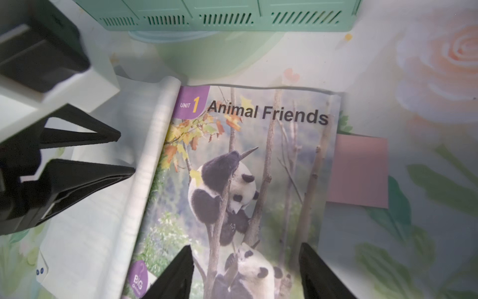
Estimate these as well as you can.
Question: Vertical offset of the pink sticky note w.r.t. gripper axis, end-effector frame. Round it.
Answer: The pink sticky note is 1 cm up.

Question: By how much, and which way, is the pink sticky note off to the side of the gripper? Round it.
Answer: About 10 cm right.

Question: If the end effector travels 13 cm straight along where it's pointed, does it stop short of the book near (236, 200)? Return a boolean.
Answer: False

Question: Is my end effector aligned on the book near (236, 200) inside 3 cm? Return a boolean.
Answer: True

Question: Forward gap along the approach axis between gripper tips and the pink sticky note? Round it.
Answer: 5 cm or so.

